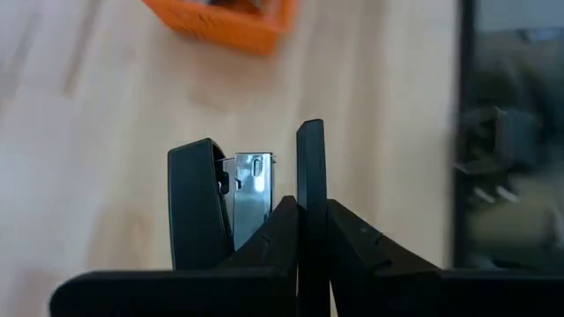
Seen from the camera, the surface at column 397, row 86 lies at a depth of 23.2 centimetres.
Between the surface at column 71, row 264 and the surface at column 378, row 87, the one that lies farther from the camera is the surface at column 378, row 87.
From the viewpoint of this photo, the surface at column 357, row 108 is 22.4 centimetres away.
